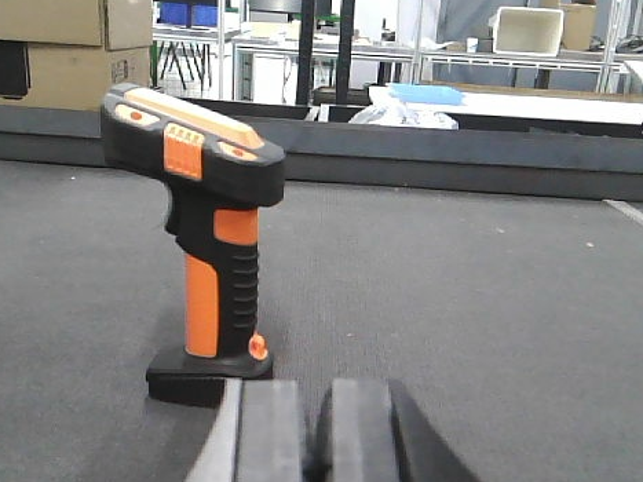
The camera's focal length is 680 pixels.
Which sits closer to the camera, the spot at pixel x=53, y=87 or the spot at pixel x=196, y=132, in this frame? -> the spot at pixel x=196, y=132
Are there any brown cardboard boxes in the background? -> Yes, there are brown cardboard boxes in the background.
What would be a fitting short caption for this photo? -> Handheld device on a dark surface
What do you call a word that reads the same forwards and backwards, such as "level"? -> A word that reads the same in both directions is called a palindrome.
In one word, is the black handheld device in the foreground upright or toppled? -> Upright
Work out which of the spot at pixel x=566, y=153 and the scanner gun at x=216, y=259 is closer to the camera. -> the scanner gun at x=216, y=259
